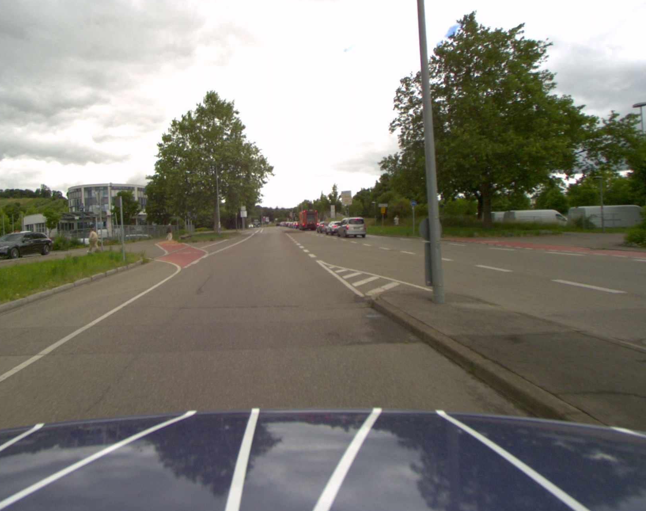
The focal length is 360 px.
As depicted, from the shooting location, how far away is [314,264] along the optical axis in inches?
588

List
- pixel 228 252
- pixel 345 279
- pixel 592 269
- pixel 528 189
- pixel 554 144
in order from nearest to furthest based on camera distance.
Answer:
1. pixel 345 279
2. pixel 592 269
3. pixel 228 252
4. pixel 554 144
5. pixel 528 189

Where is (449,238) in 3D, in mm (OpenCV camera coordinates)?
(8796, -1309, 28611)

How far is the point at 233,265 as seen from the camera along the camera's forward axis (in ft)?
48.0

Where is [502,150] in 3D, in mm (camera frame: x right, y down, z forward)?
(11239, -6923, 25692)

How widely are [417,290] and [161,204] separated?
53.7m

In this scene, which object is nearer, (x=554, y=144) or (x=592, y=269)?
(x=592, y=269)

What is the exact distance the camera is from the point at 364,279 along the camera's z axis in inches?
422

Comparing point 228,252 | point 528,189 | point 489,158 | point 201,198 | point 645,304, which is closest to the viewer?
point 645,304

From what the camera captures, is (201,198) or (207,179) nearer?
(207,179)

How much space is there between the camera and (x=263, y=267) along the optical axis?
46.2ft

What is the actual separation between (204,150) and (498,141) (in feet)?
95.6

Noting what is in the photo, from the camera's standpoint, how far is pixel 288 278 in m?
11.4

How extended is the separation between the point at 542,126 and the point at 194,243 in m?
26.4

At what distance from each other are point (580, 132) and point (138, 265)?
97.1 feet

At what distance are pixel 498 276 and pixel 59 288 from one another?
1201 centimetres

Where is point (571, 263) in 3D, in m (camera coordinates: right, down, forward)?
(8.04, 0.18, 13.93)

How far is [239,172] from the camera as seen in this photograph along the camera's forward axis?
4162 cm

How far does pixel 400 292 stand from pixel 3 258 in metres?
18.4

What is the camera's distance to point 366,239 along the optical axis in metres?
31.9

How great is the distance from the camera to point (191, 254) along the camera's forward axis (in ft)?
67.4

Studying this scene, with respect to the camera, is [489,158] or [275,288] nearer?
[275,288]

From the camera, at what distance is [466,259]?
51.5ft
